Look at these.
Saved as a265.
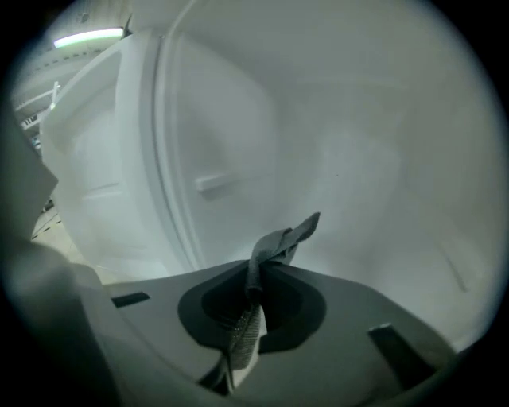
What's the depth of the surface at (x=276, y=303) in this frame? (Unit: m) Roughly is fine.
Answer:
0.06 meters.
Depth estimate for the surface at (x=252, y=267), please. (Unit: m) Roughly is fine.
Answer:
0.07 meters.
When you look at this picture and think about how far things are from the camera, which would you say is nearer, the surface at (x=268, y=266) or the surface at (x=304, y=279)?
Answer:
The surface at (x=304, y=279).
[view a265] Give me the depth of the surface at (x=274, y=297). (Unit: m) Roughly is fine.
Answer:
0.06 meters.
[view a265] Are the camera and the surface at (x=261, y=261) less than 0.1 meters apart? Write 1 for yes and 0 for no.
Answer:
1
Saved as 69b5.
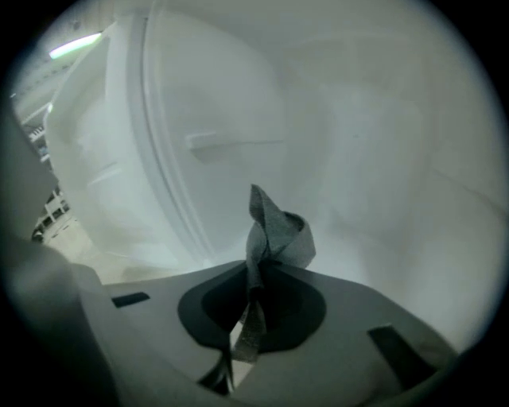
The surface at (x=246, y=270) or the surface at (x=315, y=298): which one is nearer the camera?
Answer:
The surface at (x=315, y=298).
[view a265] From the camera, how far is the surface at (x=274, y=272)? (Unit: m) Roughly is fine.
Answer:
0.07 meters.
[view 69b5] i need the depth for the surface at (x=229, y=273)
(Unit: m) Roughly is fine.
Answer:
0.06 meters.
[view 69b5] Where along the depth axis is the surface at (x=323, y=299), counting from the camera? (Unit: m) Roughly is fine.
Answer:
0.04 meters.
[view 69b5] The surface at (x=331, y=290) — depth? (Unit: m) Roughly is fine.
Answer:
0.04 meters.
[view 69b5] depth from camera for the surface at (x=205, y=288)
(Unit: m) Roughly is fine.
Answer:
0.04 meters.
